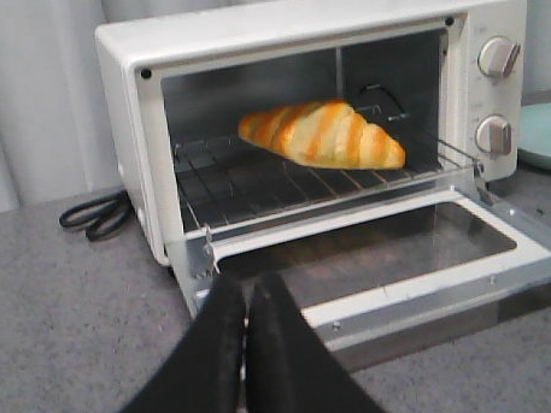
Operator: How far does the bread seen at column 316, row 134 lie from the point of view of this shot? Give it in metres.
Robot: 0.497 metres
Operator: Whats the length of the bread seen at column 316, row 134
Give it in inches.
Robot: 5.5 inches
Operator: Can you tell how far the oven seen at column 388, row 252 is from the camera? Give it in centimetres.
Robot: 52.1 centimetres
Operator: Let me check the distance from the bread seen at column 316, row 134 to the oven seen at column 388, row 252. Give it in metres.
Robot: 0.124 metres
